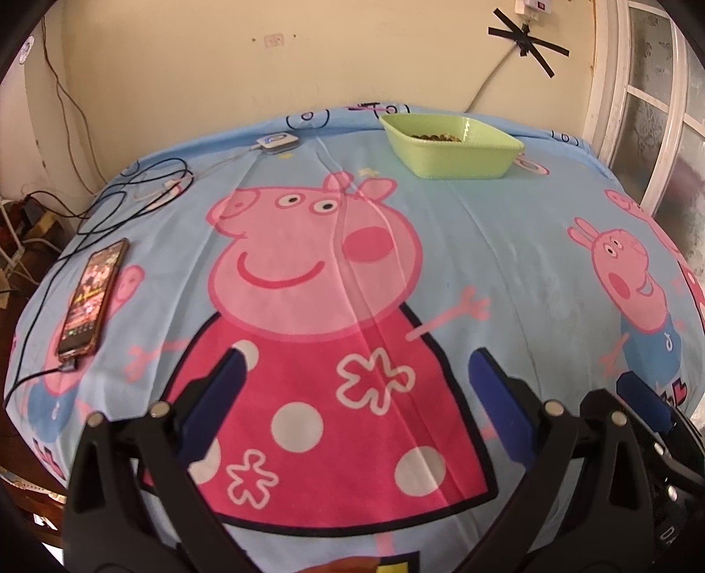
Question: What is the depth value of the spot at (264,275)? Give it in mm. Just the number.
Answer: 208

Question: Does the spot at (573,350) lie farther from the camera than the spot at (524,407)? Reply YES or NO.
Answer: YES

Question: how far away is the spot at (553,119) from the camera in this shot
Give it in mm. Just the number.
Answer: 446

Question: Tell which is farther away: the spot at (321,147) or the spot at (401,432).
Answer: spot at (321,147)

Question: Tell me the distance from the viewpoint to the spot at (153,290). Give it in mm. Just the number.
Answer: 200

